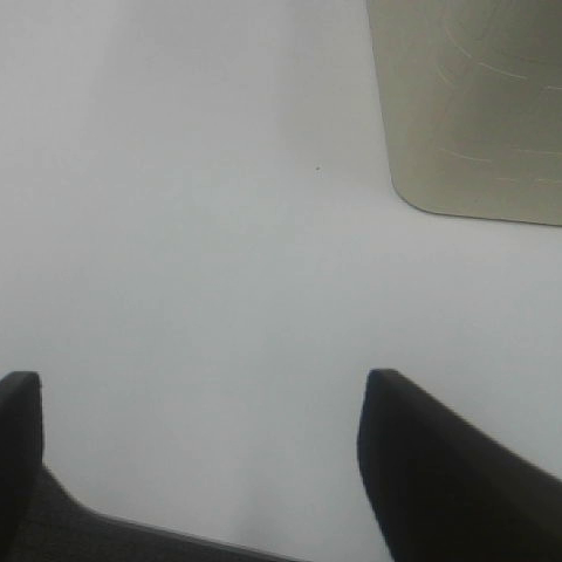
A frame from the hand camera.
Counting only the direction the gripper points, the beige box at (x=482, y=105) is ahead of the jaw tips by 22.0 centimetres.
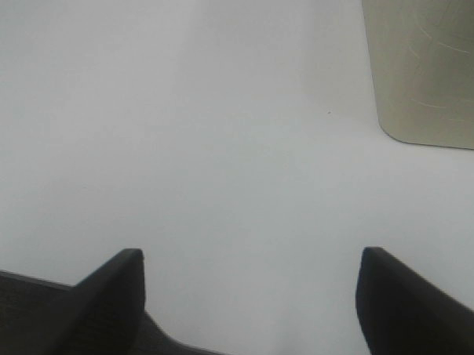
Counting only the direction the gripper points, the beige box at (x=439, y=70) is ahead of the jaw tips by 22.0 centimetres.
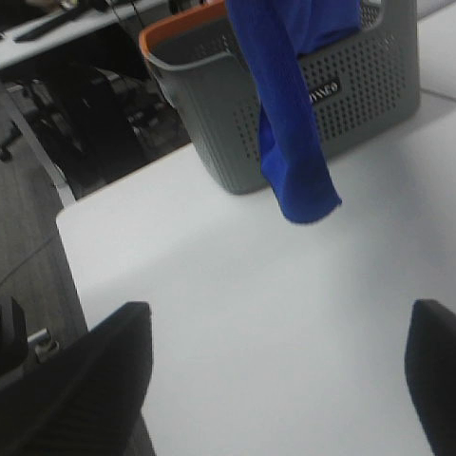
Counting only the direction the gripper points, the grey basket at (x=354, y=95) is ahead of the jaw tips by 43.6 centimetres.
